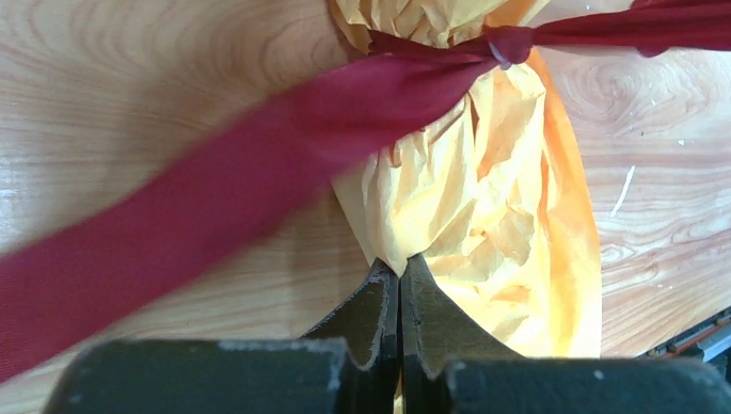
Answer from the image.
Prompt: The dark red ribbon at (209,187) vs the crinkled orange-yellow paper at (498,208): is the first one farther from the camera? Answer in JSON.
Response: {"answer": false}

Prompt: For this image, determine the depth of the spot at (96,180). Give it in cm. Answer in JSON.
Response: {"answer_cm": 12.0}

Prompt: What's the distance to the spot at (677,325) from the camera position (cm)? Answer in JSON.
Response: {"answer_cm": 30.9}

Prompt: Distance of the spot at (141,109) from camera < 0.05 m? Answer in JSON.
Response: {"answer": false}

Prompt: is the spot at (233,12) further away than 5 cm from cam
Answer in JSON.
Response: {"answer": true}

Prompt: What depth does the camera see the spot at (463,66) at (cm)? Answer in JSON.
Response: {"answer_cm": 13.0}

